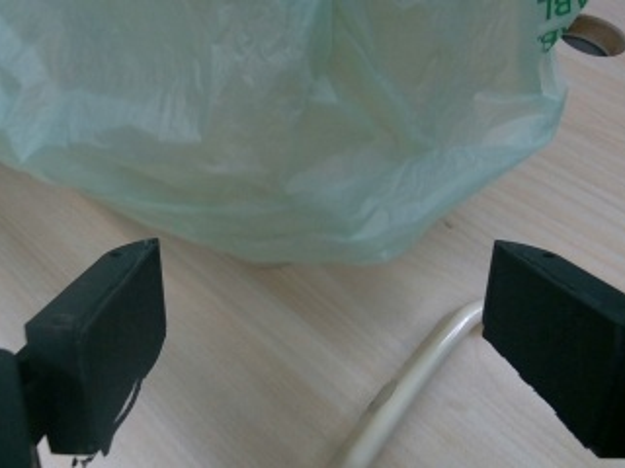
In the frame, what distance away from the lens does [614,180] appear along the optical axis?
0.832 feet

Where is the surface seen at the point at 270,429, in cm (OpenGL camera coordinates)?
(-1.7, -7.9, -17.0)

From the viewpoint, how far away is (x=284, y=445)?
167mm

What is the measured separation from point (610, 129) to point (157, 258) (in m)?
0.29

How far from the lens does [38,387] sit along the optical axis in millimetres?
62

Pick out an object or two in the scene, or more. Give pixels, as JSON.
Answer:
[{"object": "bag", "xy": [245, 125]}]

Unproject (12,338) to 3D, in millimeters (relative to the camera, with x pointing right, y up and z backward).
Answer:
(-131, -46, -176)

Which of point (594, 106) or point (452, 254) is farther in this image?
point (594, 106)

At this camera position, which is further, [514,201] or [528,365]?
[514,201]

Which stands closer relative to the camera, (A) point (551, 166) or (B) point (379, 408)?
(B) point (379, 408)

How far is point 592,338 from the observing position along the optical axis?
0.07 metres

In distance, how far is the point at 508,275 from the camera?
0.09 m

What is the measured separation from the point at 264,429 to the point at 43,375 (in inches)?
4.89

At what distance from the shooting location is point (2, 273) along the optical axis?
0.625 feet

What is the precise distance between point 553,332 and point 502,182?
0.18 metres

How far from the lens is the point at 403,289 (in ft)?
0.68

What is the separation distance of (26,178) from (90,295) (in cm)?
19.4

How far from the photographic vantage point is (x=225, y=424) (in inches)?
6.65
